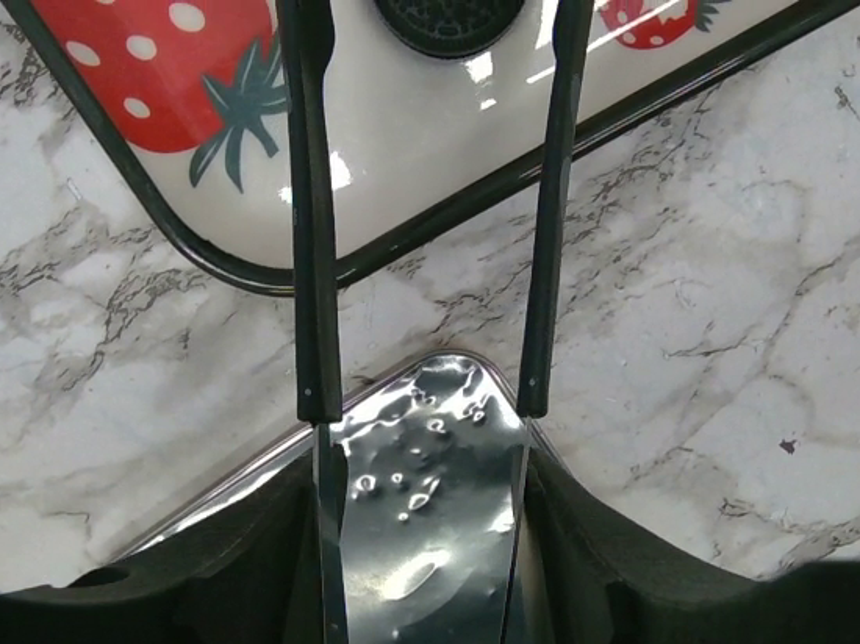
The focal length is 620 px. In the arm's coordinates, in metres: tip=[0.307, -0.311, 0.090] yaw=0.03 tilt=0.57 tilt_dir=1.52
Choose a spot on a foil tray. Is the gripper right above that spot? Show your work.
Foil tray: at (427, 438)
Spot straight below the gripper: (426, 375)
Gap right in the picture ≈ 0.000 m
Gap up in the picture ≈ -0.024 m
Picture right, in the arm's axes = (cos(yaw), sin(yaw)) = (cos(0.03), sin(0.03)) = (1.000, 0.030)
Picture up, in the arm's axes = (-sin(yaw), cos(yaw)) = (-0.030, 1.000)
Move = gap right · picture right + gap up · picture up = 0.000 · (1.000, 0.030) + (-0.024) · (-0.030, 1.000) = (0.001, -0.024) m
Goal = tip + move = (0.307, -0.311) + (0.001, -0.024) = (0.308, -0.335) m
Length of the move = √(0.001² + (-0.024)²) = 0.024 m
Lined up (within 0.02 m)? 0.024 ≥ 0.02, so no
